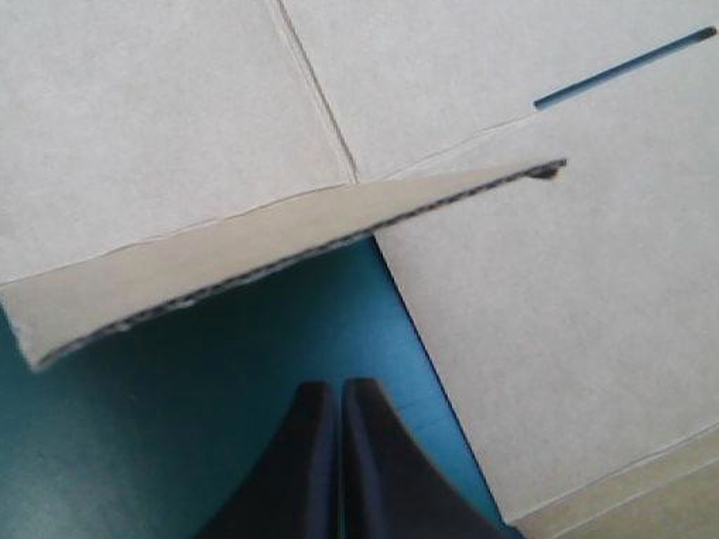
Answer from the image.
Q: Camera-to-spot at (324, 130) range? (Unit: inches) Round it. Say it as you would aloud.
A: Eight inches.
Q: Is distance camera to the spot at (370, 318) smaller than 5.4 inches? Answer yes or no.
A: No.
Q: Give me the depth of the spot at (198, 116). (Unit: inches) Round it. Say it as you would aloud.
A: Eight inches.
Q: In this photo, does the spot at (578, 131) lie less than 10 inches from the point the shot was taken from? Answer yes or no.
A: Yes.
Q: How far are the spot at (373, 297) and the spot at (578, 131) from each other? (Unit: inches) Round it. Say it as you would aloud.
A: Three inches.
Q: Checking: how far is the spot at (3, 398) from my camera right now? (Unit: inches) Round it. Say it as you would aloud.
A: Eight inches.
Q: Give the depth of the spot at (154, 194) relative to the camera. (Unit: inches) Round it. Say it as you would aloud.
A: Eight inches.
